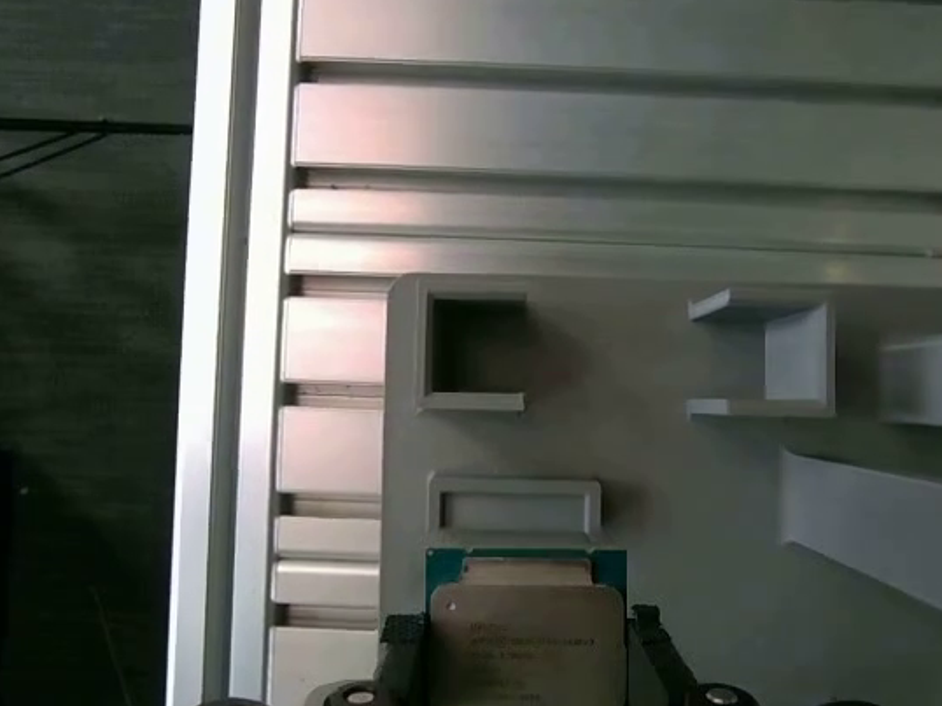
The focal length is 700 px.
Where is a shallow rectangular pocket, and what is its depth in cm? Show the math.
Position in the image: (513, 507)
Opposite edges: (427, 502), (602, 508)
Apparent span = √((602 - 427)² + (508 - 502)²) = 175 px
Real span ≈ 5.8 cm
Depth = focal length × real span / apparent span = 700 × 5.8 / 175 = 23.2 cm
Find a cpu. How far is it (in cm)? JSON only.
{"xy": [527, 671], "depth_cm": 14.8}
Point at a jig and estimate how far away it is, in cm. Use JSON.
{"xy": [699, 514], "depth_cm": 24.5}
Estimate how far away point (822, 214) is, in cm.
25.6
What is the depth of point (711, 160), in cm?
25.6
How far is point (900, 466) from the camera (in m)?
0.246
